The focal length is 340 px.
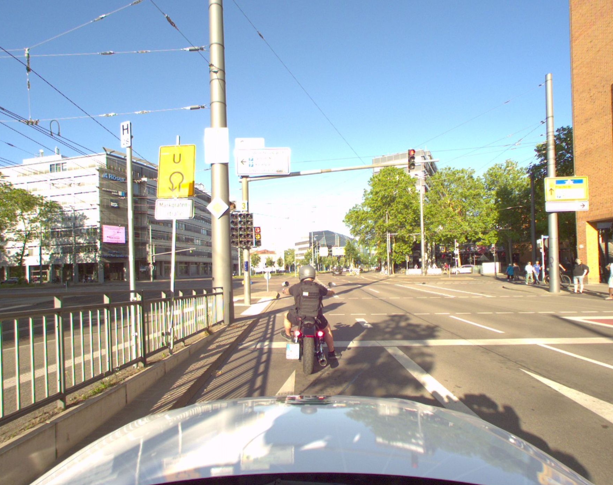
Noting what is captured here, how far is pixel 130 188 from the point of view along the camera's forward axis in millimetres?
4253

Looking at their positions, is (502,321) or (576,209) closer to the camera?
(502,321)

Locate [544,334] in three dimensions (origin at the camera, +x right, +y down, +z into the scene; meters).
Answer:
(5.17, 2.00, 7.37)

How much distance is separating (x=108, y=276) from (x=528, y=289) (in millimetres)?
74632

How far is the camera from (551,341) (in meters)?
6.77

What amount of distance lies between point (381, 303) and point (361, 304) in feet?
2.63

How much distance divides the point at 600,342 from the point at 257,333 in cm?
698

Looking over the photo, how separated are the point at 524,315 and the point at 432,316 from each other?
115 inches

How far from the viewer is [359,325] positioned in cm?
880

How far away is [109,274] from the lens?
70.3 metres

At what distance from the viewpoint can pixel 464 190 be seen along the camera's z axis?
6024 centimetres

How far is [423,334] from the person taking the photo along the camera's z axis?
24.7 feet

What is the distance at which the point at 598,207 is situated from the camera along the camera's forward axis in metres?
20.6

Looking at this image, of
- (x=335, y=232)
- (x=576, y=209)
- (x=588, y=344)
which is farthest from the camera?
(x=335, y=232)

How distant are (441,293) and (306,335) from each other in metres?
16.2

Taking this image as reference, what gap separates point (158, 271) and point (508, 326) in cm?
7914

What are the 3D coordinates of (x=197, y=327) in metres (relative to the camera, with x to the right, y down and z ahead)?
(-2.07, 1.60, 6.27)

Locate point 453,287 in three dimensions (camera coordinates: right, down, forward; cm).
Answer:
(1028, 314, 2388)

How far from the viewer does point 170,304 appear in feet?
49.6

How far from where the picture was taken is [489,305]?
43.2 feet

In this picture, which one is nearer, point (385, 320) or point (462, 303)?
point (385, 320)

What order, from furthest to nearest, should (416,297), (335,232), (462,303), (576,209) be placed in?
(335,232) > (576,209) > (416,297) > (462,303)

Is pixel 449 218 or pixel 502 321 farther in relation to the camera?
pixel 449 218
